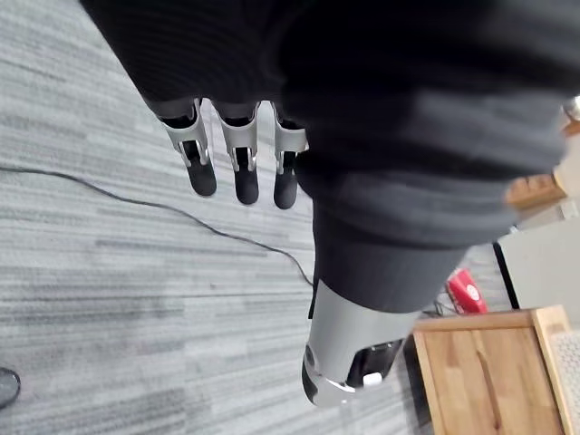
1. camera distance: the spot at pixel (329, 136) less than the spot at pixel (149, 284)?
Yes.
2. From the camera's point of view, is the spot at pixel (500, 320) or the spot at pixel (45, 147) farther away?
spot at pixel (500, 320)
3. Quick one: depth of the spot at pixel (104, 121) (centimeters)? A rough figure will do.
63
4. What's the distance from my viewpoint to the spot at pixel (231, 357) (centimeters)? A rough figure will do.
63
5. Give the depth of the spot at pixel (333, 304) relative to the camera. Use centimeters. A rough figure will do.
7
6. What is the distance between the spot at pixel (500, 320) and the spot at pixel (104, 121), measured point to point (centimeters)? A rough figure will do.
120
